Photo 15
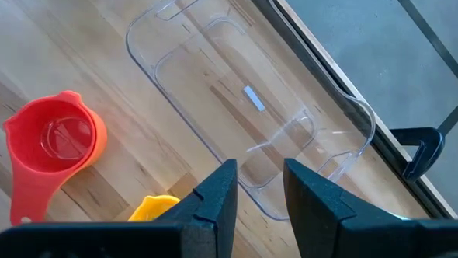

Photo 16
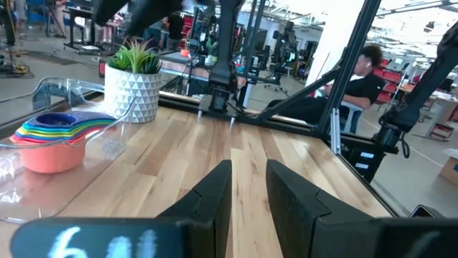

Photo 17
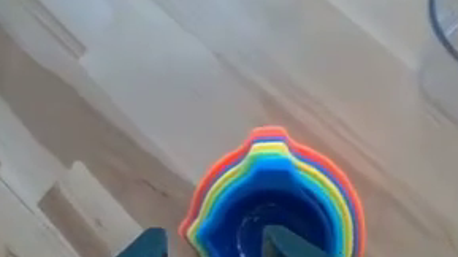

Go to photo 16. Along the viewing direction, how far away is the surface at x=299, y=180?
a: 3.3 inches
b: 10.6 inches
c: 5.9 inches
a
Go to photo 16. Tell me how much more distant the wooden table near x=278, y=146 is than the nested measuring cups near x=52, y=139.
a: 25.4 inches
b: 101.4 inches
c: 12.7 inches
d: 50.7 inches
c
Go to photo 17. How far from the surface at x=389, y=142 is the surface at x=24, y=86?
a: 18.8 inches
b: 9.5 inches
b
